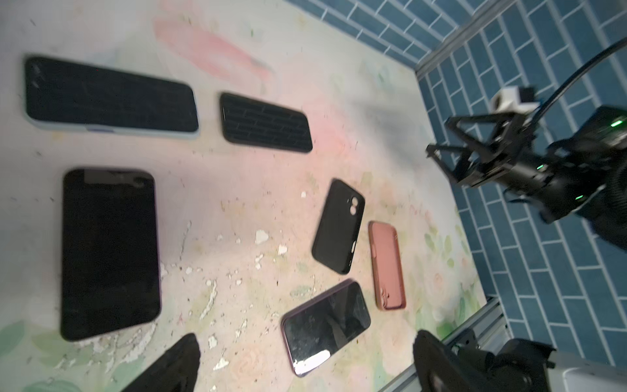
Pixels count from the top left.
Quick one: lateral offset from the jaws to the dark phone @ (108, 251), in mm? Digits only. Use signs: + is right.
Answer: -186
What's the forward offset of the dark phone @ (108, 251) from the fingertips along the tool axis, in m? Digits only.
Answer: 0.115
